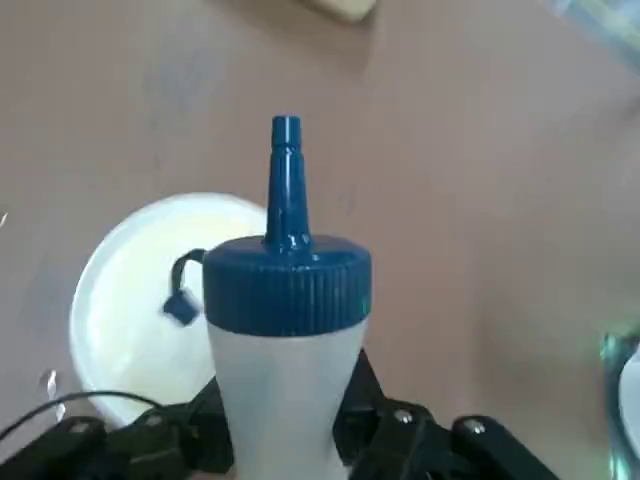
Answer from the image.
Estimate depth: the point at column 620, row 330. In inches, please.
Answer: Approx. 21.4 in.
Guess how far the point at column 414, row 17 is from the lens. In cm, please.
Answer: Approx. 51.6 cm.
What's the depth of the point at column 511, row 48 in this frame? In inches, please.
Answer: Approx. 23.7 in.
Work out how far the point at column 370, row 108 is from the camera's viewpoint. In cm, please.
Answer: Approx. 43.9 cm.
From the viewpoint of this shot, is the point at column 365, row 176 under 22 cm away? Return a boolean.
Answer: False
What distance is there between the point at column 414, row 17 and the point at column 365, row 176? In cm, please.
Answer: Approx. 26.7 cm.
